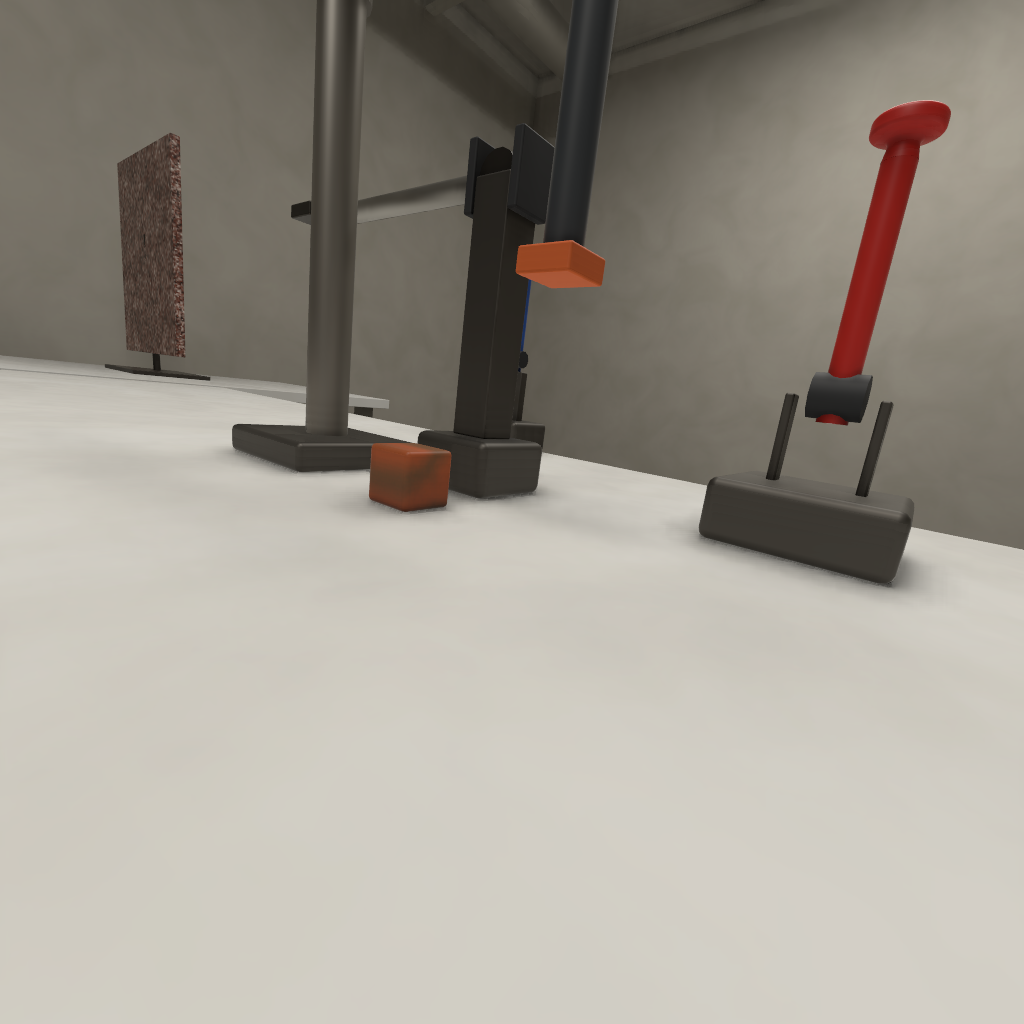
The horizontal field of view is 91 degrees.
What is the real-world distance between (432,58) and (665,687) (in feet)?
15.93

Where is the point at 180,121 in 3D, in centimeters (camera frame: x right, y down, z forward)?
(-173.2, -204.0, 263.9)

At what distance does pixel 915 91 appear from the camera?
9.622 feet

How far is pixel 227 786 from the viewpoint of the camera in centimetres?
11.3

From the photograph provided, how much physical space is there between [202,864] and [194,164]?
366.6cm

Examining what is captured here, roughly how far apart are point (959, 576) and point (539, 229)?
16.372 feet

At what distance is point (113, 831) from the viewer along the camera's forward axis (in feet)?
0.33

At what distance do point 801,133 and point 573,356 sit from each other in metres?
2.12

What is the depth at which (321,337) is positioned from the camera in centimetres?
50.4

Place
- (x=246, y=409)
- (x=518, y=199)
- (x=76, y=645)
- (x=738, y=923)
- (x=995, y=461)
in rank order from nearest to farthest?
(x=738, y=923)
(x=76, y=645)
(x=518, y=199)
(x=246, y=409)
(x=995, y=461)

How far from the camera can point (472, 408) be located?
463 mm

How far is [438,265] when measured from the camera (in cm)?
411.4

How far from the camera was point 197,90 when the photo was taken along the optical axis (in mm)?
2663

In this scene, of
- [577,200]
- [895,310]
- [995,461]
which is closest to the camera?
[577,200]

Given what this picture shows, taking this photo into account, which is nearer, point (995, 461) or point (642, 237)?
point (995, 461)

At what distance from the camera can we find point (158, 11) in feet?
8.12

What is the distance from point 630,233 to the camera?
160.87 inches

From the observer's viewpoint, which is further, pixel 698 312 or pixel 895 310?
pixel 698 312

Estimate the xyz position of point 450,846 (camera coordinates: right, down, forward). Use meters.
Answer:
(-0.013, 0.070, 0.105)

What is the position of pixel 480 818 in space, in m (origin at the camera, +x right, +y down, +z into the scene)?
(-0.007, 0.069, 0.113)

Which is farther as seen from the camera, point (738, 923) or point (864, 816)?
point (864, 816)

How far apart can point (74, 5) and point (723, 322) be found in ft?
12.80

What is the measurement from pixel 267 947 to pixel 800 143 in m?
4.50
